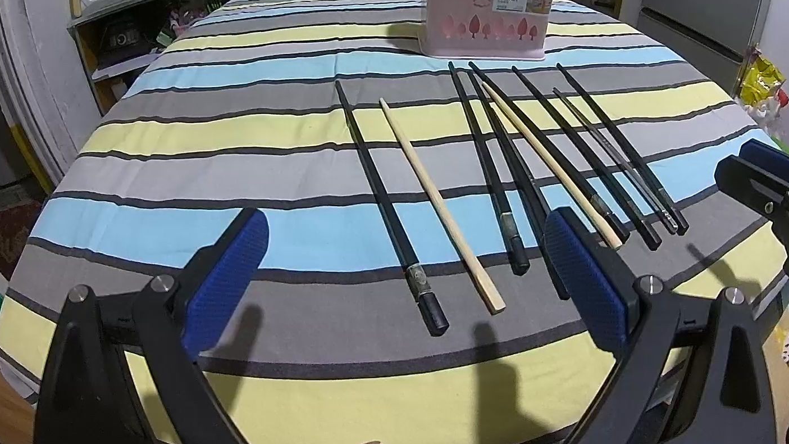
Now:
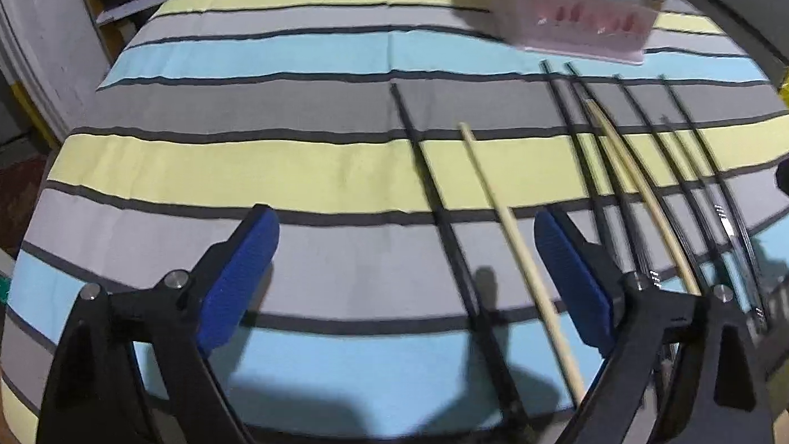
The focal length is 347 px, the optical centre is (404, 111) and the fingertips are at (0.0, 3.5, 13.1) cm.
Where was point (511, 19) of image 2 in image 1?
[426, 37]
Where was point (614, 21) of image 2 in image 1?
[508, 27]
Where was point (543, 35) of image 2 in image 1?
[452, 46]
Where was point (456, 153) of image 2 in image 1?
[376, 115]
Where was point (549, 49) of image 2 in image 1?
[458, 56]
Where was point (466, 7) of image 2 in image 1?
[399, 36]
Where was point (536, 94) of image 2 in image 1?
[442, 81]
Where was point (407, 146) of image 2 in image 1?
[343, 112]
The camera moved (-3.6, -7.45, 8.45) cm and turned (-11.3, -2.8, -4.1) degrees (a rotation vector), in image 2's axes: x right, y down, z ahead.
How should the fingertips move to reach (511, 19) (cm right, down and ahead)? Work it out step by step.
In image 1: (426, 37)
Lens distortion: too large to triangulate
Depth ≈ 25.9 cm
Right of the camera ≈ 8.5 cm
Down from the camera ≈ -7.3 cm
From the fingertips = (right, down, depth) − fingertips = (8.5, -7.3, 25.9) − (0.0, 3.5, 13.1) = (8.5, -10.8, 12.8) cm
Between the fingers? no
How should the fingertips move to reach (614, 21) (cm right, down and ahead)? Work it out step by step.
In image 1: (508, 27)
Lens distortion: too large to triangulate
Depth ≈ 24.1 cm
Right of the camera ≈ 17.3 cm
Down from the camera ≈ -7.5 cm
From the fingertips = (right, down, depth) − fingertips = (17.3, -7.5, 24.1) − (0.0, 3.5, 13.1) = (17.3, -11.0, 11.0) cm
Between the fingers? no
